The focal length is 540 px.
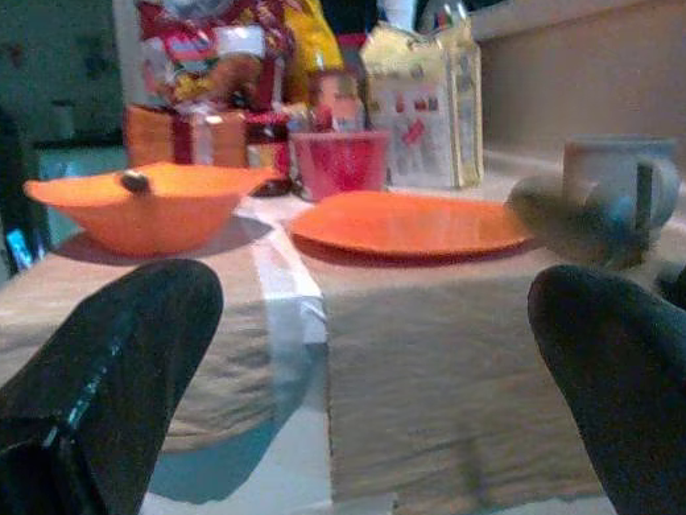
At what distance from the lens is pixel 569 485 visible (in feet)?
1.45

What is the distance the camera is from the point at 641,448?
7.3 cm

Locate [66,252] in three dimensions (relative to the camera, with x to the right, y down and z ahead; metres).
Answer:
(-0.223, -0.004, 0.428)

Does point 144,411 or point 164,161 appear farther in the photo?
point 164,161

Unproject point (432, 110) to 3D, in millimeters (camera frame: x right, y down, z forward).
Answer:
(111, -184, 668)

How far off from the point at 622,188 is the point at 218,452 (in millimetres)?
355

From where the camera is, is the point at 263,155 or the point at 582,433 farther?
the point at 263,155

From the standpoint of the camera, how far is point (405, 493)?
0.41 meters

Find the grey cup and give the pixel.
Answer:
(619, 180)

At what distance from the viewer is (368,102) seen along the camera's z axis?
0.72 m

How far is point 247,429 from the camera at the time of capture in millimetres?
353

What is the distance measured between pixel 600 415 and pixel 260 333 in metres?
0.27

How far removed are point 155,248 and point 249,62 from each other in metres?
0.36

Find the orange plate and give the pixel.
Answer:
[409,222]

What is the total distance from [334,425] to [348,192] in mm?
314

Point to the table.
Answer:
(428, 357)

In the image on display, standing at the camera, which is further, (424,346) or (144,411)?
(424,346)

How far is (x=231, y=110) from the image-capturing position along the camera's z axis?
27.50 inches

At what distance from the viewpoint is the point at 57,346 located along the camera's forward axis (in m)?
0.07

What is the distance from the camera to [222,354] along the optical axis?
12.96 inches
